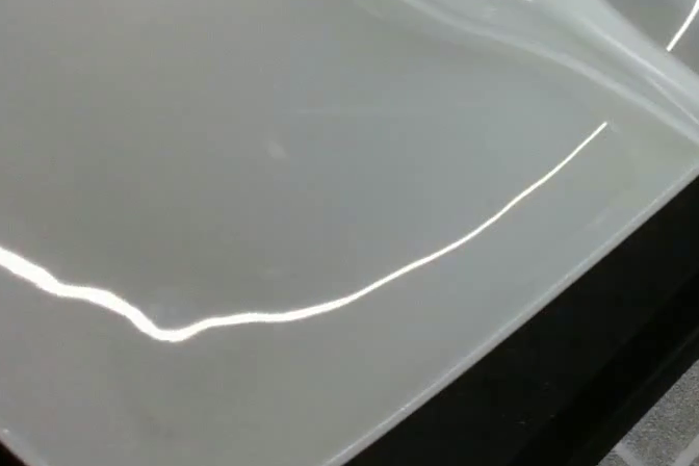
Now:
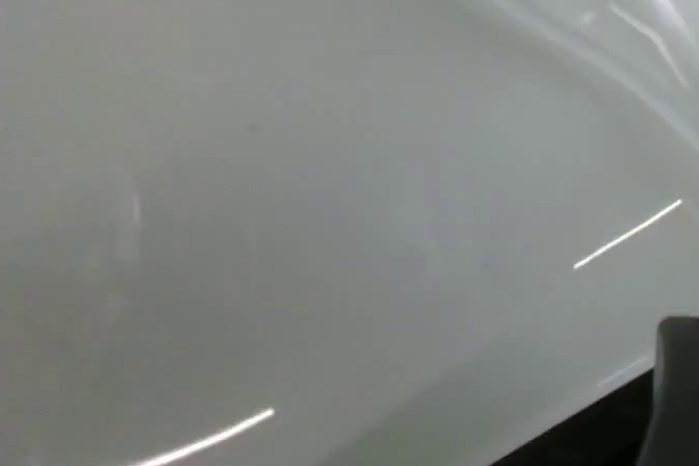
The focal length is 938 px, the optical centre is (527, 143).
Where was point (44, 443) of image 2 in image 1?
[218, 360]
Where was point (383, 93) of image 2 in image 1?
[390, 97]
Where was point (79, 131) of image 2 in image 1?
[205, 157]
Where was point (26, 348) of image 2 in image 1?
[197, 301]
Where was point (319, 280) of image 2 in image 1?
[375, 230]
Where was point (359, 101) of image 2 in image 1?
[376, 105]
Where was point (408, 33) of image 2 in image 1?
[398, 55]
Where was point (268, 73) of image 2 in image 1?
[314, 98]
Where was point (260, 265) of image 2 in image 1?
[334, 226]
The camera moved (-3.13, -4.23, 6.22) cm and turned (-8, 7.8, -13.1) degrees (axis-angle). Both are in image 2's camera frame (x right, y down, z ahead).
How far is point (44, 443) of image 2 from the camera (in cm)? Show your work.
Same point in image 1: (218, 360)
Lens distortion: small
Without the rotation = (218, 360) rotated by (8, -7.8, 13.1) degrees = (48, 142)
Parallax in y = 142 - 443 = -301 px
Pixels from centre = 142 - 143 = -1 px
Depth = (focal length * move down - pixels from centre * move ahead) / parallax = (938 * (-4.23) - (-1) * 6.22) / (-301) = (-3967.74 - (-6.22)) / (-301) = -3961.52 / (-301) = 13.2 cm
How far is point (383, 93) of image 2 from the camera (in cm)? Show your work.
Same point in image 1: (390, 97)
Lens distortion: small
Without the rotation = (390, 97) rotated by (8, -7.8, 13.1) degrees = (283, -85)
Parallax in y = -85 - 93 = -178 px
Pixels from centre = -85 - 143 = -228 px
Depth = (focal length * move down - pixels from centre * move ahead) / parallax = (938 * (-4.23) - (-228) * 6.22) / (-178) = (-3967.74 - (-1418.16)) / (-178) = -2549.58 / (-178) = 14.3 cm
